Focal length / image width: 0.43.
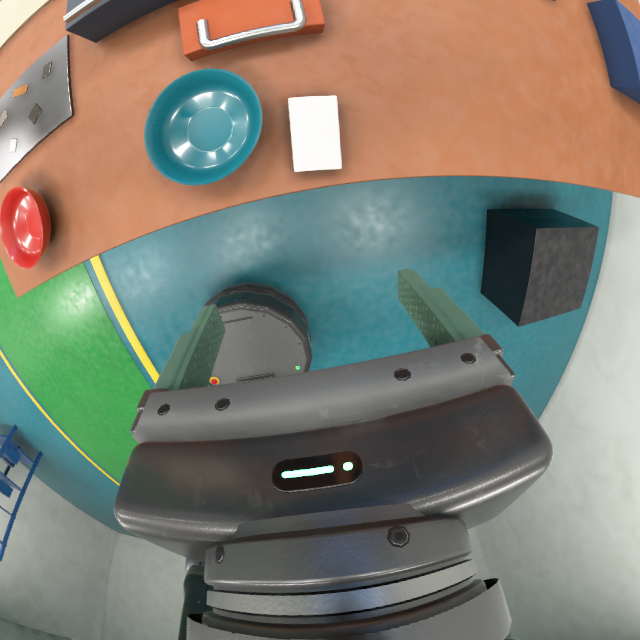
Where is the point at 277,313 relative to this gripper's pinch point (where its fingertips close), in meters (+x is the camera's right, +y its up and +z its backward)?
(-0.157, 0.013, -0.887)

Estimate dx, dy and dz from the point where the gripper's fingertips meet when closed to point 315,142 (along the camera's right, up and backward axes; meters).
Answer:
(0.002, 0.206, -0.126)

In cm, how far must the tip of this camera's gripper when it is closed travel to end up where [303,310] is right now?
117.5

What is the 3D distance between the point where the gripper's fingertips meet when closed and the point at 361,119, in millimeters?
293

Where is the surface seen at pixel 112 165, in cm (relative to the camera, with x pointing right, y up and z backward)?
(-30.7, 22.9, -27.9)

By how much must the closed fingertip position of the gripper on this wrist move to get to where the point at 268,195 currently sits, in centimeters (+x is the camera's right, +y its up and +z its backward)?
(-6.3, 15.7, -17.8)

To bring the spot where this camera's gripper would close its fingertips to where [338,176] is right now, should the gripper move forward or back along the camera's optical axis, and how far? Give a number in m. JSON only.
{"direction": "forward", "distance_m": 0.173}

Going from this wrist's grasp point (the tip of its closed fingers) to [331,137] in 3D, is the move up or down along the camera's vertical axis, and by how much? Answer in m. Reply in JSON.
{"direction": "up", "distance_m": 0.213}

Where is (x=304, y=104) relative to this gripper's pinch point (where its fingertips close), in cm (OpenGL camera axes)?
(-1.2, 24.9, -9.8)

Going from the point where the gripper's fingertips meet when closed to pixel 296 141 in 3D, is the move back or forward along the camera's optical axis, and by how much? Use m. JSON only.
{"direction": "forward", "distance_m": 0.124}

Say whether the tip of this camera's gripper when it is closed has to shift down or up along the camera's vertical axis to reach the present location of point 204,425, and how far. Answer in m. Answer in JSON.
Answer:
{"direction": "down", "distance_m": 0.040}

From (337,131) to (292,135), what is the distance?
0.056 m

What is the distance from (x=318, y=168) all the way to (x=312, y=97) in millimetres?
96

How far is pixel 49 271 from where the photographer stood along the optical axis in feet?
1.117

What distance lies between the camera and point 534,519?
2.147 meters

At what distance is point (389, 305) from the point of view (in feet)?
4.477

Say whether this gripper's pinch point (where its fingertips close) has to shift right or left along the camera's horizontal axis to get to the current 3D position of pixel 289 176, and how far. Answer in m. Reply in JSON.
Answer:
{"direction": "left", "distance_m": 0.034}

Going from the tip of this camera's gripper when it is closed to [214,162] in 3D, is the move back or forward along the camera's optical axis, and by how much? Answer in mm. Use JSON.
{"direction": "forward", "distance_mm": 133}

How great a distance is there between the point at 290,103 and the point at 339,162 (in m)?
0.099

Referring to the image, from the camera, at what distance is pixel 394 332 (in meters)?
1.457
